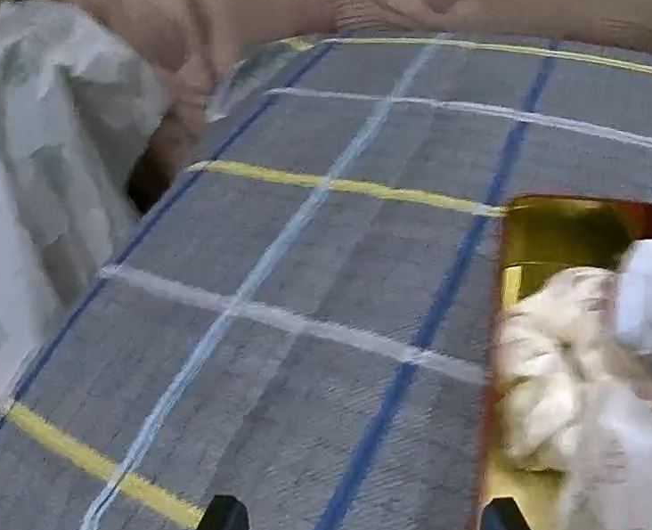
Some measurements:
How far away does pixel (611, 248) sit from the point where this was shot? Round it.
24 centimeters.
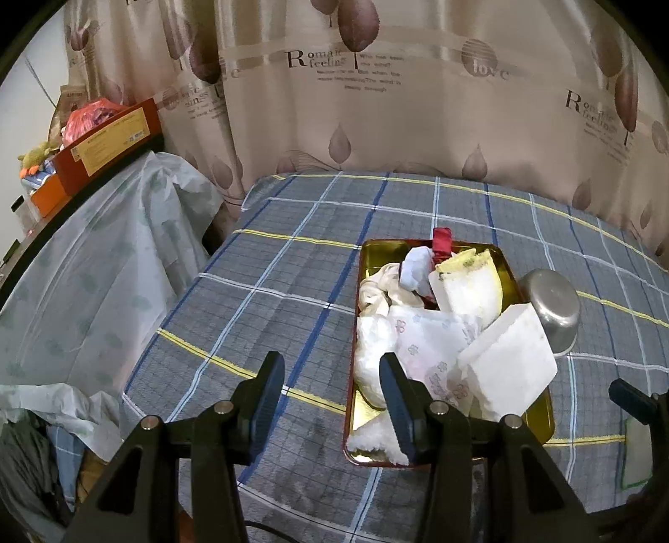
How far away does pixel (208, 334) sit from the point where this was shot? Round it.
28 centimeters.
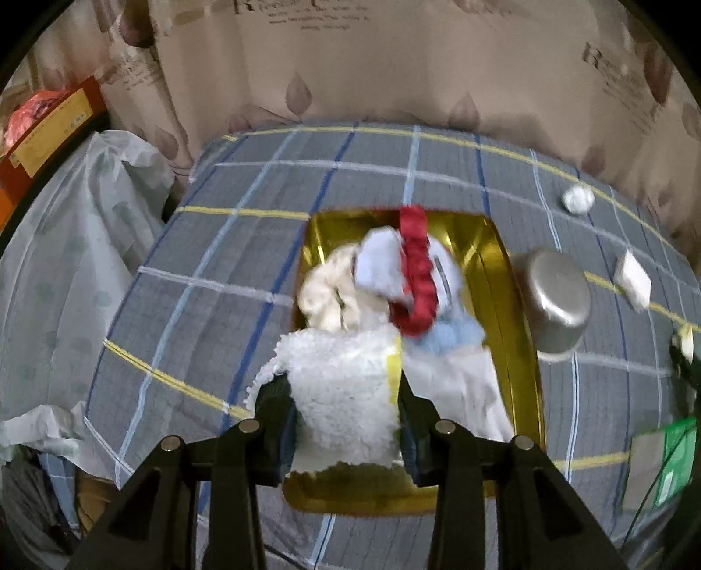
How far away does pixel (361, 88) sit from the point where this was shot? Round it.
34 centimeters.
